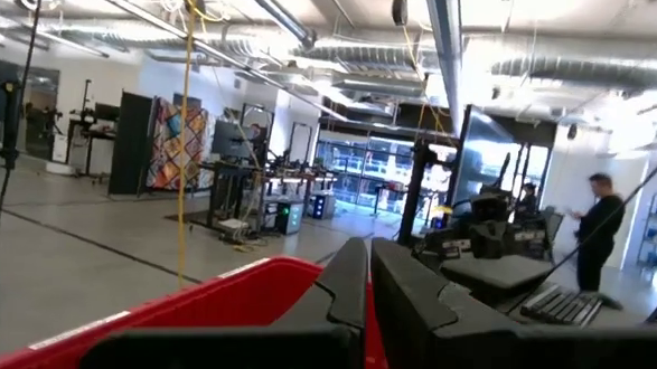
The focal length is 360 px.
Q: What's nearer the camera in this picture, the spot at (313, 40) or the spot at (197, 117)?
A: spot at (313, 40)
Q: What depth does the camera see the spot at (21, 26) at (metres)? Leave out the unit.
A: 4.95
Q: Tell me the distance from the viewpoint to the spot at (236, 234). [metres] Leave out the unit.
A: 4.24
Q: Guess how far the spot at (290, 201) is from the lens. [metres] Leave out the unit.
A: 5.03
Q: How far does the spot at (46, 292) lie from the point of view of this shot (metres)? Leave out the unit.
A: 2.40
Q: Could you estimate how far the spot at (103, 74) is from the camera (metres)? Leave out the unit.
A: 5.61
Q: What is the true 3D distance from the spot at (290, 201) to the spot at (197, 117) (metres)? Leave out the unit.
A: 1.91
